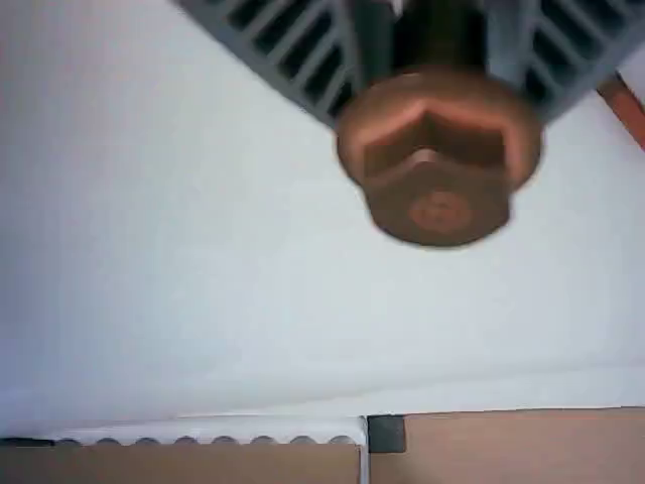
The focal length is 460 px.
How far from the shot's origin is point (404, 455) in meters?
0.305

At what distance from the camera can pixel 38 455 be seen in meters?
0.297

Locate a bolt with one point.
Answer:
(438, 161)

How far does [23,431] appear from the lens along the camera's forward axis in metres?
0.302

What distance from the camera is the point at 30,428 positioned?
30.3cm

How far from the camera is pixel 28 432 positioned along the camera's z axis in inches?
11.89

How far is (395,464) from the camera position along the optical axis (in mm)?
303
